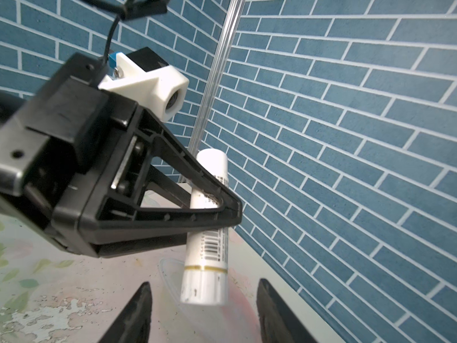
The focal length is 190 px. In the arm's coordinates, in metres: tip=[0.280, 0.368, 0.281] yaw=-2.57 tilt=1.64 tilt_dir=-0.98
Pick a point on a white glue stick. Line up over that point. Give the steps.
White glue stick: at (204, 237)
Where the gripper would land: (198, 292)
Error right in the picture ≈ -0.001 m
Error up in the picture ≈ 0.020 m
Picture right, in the arm's axes = (cos(yaw), sin(yaw)) = (cos(-2.57), sin(-2.57)) = (-0.841, -0.541)
Picture up, in the arm's axes = (-sin(yaw), cos(yaw)) = (0.541, -0.841)
Move = error right * picture right + error up * picture up = -0.001 * (-0.841, -0.541) + 0.020 * (0.541, -0.841) = (0.012, -0.016) m
Goal = tip + move = (0.280, 0.368) + (0.012, -0.016) = (0.292, 0.352) m
Length of the move = sqrt(0.012^2 + (-0.016)^2) = 0.02000 m
Lined up already (within 0.02 m)? 0.02000 >= 0.02, so no
